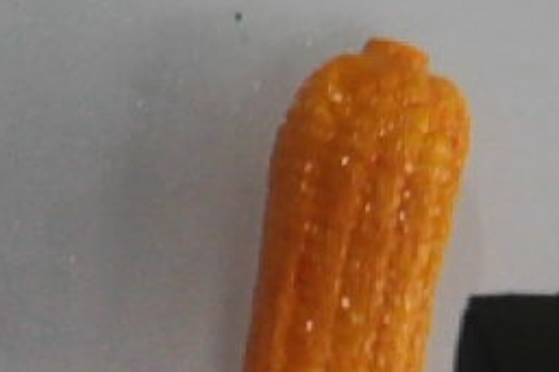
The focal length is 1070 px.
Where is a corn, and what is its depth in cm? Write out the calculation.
Position in the image: (370, 146)
Edges: (253, 321), (423, 355)
Apparent size = √((423 - 253)² + (355 - 321)²) = 173 px
True size ≈ 4.0 cm
Distance from the camera = focal length · true size / apparent size = 1070 · 4.0 / 173 = 24.7 cm
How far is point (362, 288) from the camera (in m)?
0.245
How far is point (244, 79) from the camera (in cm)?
29.7
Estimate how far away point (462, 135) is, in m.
0.259
